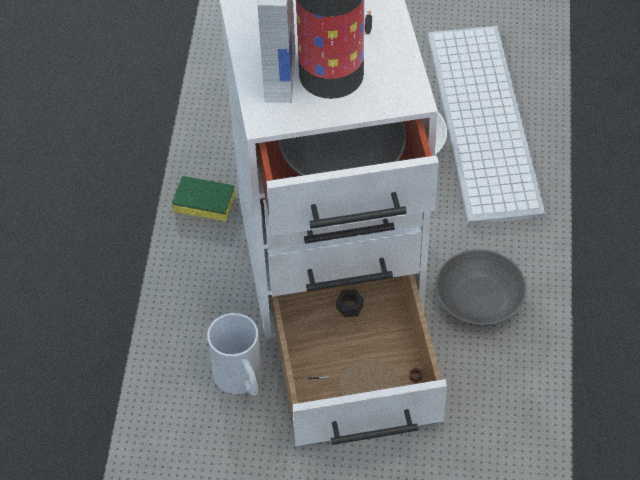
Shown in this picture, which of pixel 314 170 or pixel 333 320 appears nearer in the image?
pixel 314 170

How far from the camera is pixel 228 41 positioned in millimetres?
2054

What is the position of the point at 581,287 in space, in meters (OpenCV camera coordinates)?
(0.591, 0.107, 3.355)

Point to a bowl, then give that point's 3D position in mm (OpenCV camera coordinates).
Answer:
(481,286), at (260, 75, 2391)

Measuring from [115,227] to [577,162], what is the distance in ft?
3.652

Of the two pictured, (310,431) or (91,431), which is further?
(91,431)

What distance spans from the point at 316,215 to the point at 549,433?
0.556 metres

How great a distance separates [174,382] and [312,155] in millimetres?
460

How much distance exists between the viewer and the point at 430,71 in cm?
267.2

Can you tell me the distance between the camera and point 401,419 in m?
2.210

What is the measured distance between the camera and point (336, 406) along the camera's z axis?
214.4 centimetres

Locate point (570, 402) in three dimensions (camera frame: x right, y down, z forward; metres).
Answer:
(0.383, 0.248, 2.267)

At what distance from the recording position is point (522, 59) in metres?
2.685

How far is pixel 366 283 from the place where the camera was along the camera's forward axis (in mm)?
2388

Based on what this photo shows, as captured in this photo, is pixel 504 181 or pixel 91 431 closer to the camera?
pixel 504 181

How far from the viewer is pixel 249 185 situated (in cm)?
208.1

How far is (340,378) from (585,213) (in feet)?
4.472

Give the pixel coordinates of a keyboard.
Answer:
(484, 126)

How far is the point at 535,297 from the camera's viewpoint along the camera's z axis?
2381mm
